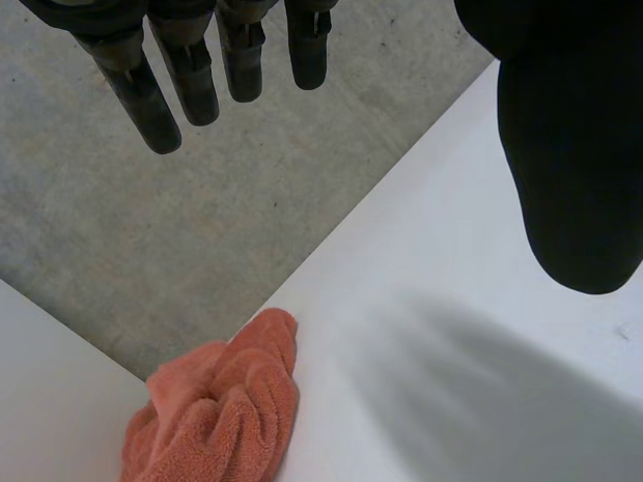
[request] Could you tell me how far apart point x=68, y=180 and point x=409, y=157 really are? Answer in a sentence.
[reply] Between point x=68, y=180 and point x=409, y=157, the distance is 0.518m.
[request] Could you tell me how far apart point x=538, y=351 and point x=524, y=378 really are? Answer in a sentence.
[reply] Between point x=538, y=351 and point x=524, y=378, the distance is 0.017m.
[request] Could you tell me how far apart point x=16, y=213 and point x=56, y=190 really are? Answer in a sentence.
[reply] Between point x=16, y=213 and point x=56, y=190, the distance is 0.066m.
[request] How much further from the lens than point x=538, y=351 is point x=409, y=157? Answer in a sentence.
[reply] The distance from the camera to point x=409, y=157 minus the distance to point x=538, y=351 comes out to 0.439m.
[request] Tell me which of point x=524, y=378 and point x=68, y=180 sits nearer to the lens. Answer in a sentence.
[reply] In the depth comparison of point x=524, y=378 and point x=68, y=180, the closer one is point x=524, y=378.
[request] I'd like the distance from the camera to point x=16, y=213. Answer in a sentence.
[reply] Seen from the camera, point x=16, y=213 lies at a depth of 0.588m.
